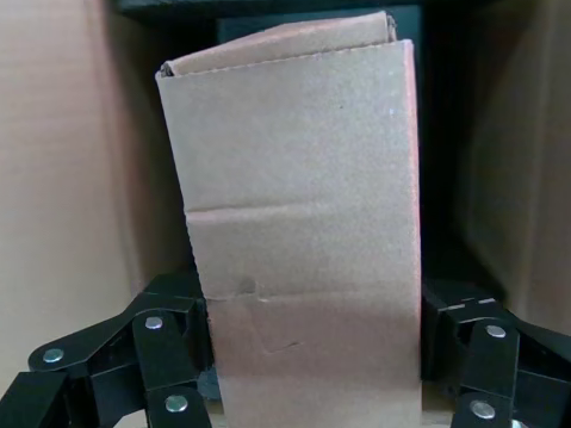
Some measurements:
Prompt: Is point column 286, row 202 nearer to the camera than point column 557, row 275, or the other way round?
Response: point column 286, row 202

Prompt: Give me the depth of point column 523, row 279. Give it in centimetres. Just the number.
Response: 35.0

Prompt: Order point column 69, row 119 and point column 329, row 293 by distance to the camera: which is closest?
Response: point column 329, row 293

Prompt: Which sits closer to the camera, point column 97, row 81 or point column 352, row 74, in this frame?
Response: point column 352, row 74

